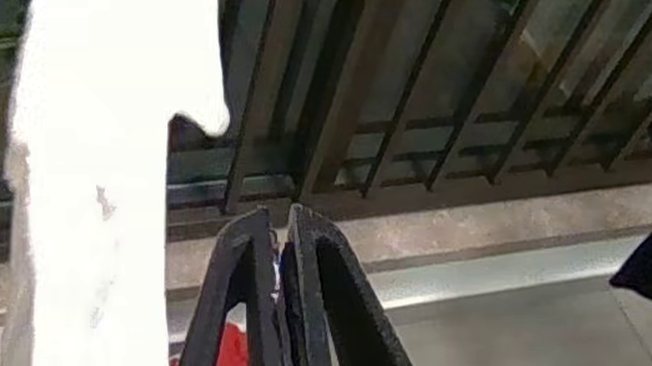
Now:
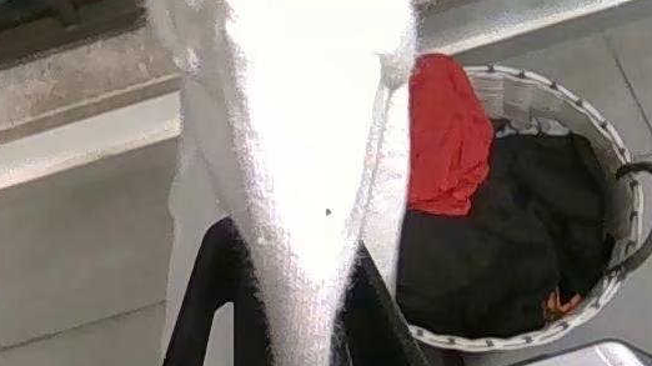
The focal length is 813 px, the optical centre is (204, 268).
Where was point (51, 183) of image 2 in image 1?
out of view
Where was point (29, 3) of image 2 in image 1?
out of view
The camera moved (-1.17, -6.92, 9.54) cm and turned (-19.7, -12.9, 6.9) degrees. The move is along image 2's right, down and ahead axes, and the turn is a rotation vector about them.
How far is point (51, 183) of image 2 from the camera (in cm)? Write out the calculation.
Match in image 1: out of view, so can't triangulate
Estimated depth ≈ 137.8 cm
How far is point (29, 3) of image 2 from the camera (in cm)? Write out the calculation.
Match in image 1: out of view, so can't triangulate
Estimated depth ≈ 110.9 cm
